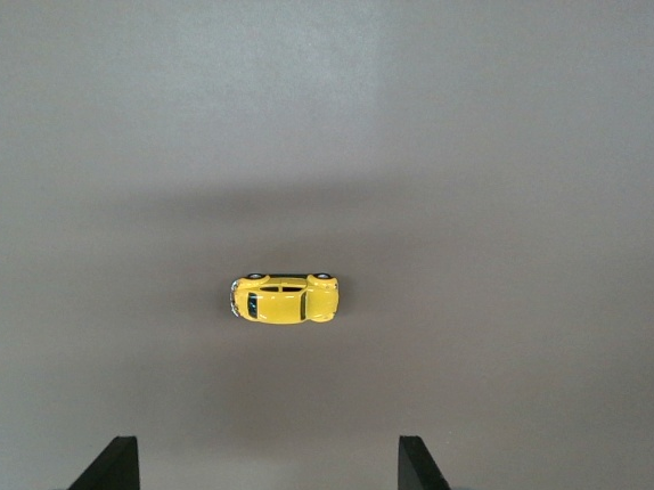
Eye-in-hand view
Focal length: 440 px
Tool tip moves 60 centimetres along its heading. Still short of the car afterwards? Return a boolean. False
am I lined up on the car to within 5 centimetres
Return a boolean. True
